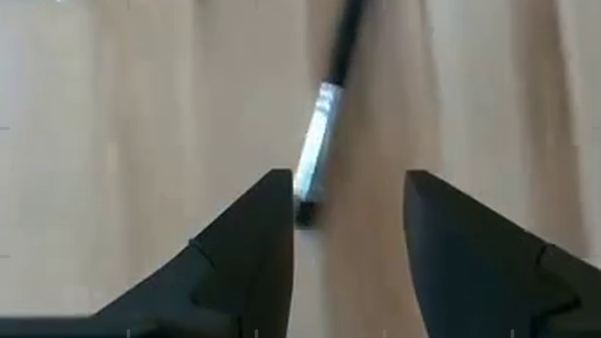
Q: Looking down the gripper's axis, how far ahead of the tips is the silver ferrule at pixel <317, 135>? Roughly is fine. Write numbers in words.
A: Nine centimetres
